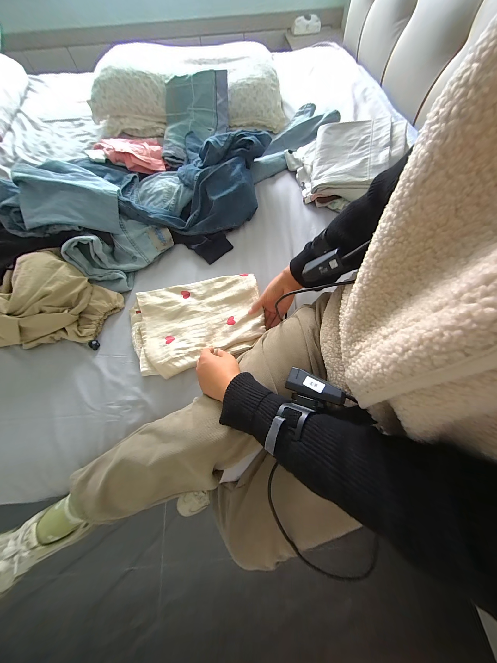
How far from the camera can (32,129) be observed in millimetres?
898

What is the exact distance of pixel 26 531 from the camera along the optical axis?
37.4cm

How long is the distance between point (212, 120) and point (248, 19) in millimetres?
1518

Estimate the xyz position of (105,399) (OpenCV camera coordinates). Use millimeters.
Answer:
(-309, 147, 452)

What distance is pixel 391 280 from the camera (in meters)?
0.169

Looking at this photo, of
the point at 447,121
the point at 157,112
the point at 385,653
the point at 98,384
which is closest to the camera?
the point at 447,121

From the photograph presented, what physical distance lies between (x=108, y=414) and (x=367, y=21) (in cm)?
180.6

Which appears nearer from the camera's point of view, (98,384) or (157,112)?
(98,384)

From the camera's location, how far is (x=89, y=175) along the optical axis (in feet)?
2.020

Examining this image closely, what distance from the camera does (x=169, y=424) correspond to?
36.1cm

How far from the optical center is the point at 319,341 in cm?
36.9

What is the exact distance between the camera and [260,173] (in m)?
0.750

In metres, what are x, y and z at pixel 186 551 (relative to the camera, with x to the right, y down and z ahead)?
(-0.219, 0.779, 0.742)

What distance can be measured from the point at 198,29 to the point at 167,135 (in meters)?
1.536

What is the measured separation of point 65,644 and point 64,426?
856 mm

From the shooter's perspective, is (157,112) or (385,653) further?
(157,112)

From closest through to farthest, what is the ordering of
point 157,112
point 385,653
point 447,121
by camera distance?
1. point 447,121
2. point 385,653
3. point 157,112

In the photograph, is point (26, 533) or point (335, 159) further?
point (335, 159)

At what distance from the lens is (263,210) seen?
26.95 inches

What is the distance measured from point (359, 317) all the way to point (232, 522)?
0.427m

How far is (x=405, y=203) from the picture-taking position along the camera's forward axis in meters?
0.150

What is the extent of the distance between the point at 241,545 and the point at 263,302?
17.94 inches

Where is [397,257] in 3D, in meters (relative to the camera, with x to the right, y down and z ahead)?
(0.115, -0.057, 0.162)
